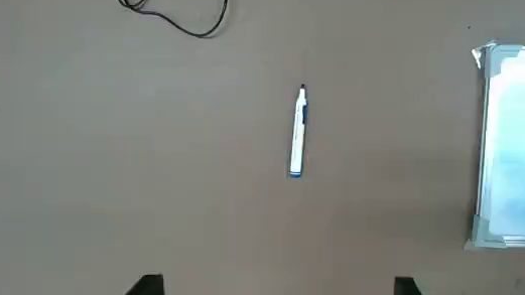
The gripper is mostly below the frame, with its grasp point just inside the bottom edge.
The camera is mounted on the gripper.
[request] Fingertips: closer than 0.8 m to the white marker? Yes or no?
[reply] yes
